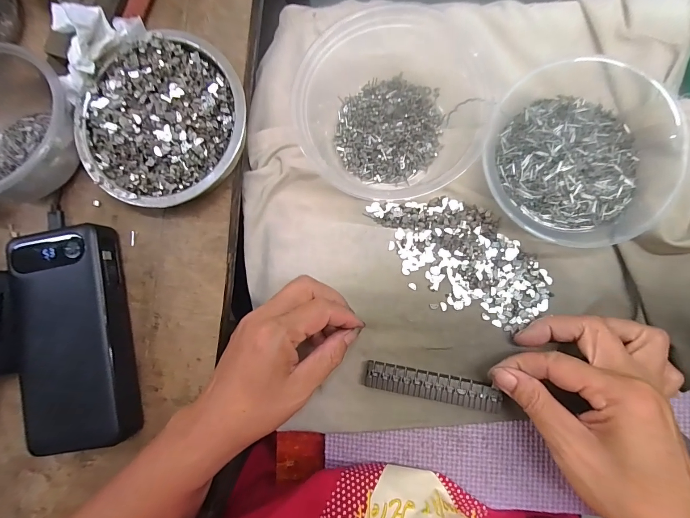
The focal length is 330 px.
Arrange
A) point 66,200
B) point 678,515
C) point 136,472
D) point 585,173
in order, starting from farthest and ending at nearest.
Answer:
point 66,200 → point 585,173 → point 136,472 → point 678,515

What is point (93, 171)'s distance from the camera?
0.232 metres

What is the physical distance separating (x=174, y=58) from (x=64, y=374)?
23.1cm

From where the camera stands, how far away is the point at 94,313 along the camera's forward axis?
23.2 cm

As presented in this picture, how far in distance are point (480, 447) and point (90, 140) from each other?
1.198ft

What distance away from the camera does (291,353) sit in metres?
0.201

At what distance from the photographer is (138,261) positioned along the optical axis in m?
0.253

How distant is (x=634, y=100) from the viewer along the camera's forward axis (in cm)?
25.1

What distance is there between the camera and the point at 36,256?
234 mm

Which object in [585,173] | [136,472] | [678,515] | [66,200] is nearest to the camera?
[678,515]

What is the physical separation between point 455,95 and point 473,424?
0.859ft

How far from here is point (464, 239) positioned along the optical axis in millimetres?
251

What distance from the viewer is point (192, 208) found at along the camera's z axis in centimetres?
25.2

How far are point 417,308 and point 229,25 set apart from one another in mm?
263

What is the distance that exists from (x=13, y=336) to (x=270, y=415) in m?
0.199

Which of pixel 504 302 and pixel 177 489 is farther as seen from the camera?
pixel 504 302

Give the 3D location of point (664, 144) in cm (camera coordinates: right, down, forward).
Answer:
(20.9, -7.5, 21.4)

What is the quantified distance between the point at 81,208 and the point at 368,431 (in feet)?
0.939

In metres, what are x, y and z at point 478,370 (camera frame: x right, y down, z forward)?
(0.101, 0.084, 0.248)

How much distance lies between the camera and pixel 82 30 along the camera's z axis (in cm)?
20.7

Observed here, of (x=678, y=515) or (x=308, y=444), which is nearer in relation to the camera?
(x=678, y=515)

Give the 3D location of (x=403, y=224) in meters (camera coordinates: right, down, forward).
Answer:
(0.047, -0.028, 0.262)

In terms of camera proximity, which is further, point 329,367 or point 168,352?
point 168,352
